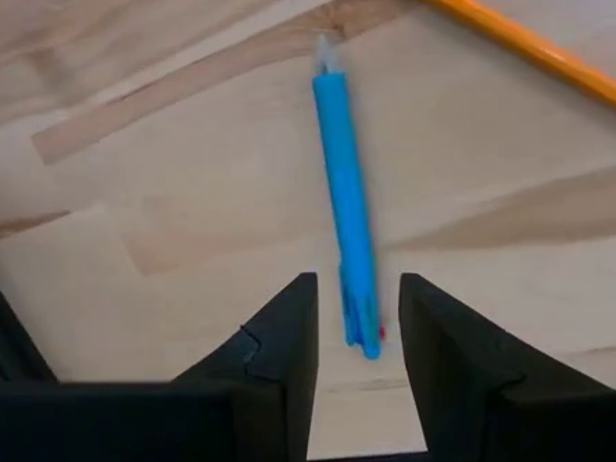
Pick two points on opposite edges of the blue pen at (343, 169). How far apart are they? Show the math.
True size ≈ 14.8 cm
Edges: (326, 36), (367, 358)
Size in the image = √((367 − 326)² + (358 − 36)²) = 325 px
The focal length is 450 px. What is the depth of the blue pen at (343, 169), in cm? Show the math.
Depth = focal length × true size / size in the image = 450 × 14.8 / 325 = 20.5 cm
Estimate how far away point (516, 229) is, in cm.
19.0
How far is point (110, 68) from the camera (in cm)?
20.2
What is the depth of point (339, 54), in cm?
17.8
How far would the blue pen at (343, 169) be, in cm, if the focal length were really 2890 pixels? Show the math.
Depth = focal length × true size / size in the image = 2890 × 14.8 / 325 = 131.6 cm
